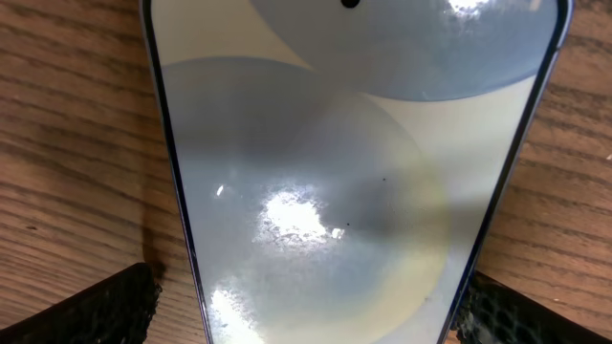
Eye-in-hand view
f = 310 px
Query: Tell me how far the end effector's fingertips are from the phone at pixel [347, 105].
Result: 5.8cm.
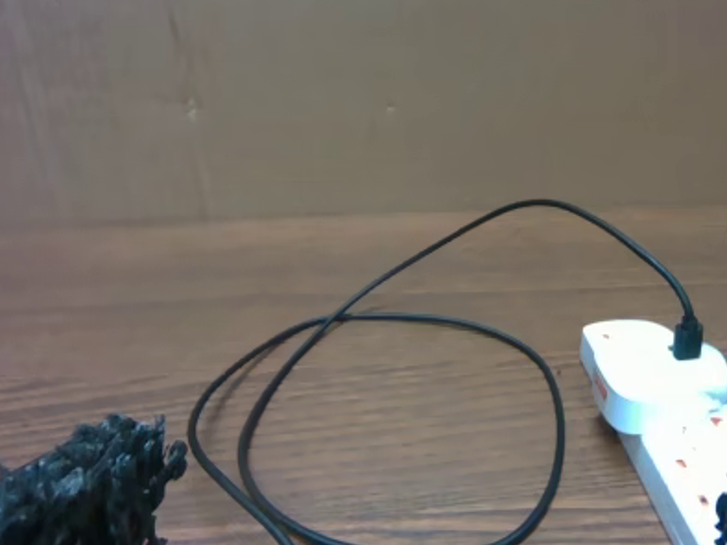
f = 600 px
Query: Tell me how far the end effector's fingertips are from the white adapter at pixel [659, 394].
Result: 24.1cm.
